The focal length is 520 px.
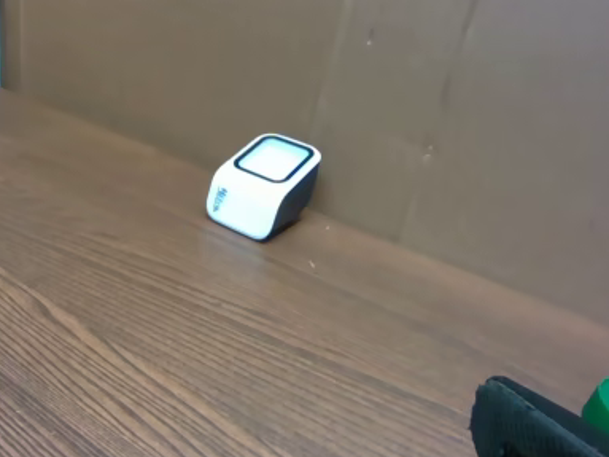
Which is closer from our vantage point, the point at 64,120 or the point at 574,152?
the point at 574,152

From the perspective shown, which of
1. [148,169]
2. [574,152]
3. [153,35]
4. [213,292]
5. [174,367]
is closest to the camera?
[174,367]

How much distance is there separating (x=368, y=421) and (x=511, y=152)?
0.34m

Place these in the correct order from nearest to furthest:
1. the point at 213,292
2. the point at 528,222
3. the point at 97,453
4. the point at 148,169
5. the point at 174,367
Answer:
the point at 97,453 → the point at 174,367 → the point at 213,292 → the point at 528,222 → the point at 148,169

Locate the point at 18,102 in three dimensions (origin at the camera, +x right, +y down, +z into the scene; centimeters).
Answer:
(-50.9, -22.4, 84.8)

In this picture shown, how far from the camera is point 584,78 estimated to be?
0.53 meters

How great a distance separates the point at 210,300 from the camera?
454 millimetres

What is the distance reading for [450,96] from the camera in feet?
1.92

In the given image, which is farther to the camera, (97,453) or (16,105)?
(16,105)

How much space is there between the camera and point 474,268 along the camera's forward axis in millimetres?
629

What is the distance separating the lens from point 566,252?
0.58 meters

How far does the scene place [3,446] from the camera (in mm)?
275

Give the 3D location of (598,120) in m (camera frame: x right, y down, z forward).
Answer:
(0.277, -0.104, 0.532)

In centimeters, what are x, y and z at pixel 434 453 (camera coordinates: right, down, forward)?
(8.4, 14.8, 36.1)

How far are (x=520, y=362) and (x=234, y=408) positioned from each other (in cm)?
27.2

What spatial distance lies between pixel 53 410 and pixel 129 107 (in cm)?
62.2

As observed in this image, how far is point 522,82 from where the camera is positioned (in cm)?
55.1

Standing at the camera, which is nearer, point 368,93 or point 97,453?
point 97,453

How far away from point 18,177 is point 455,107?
1.683ft

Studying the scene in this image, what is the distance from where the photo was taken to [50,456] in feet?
0.91

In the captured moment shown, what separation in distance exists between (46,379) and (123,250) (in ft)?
0.60

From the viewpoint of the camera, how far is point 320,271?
550 mm

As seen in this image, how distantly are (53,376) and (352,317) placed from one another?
0.26m
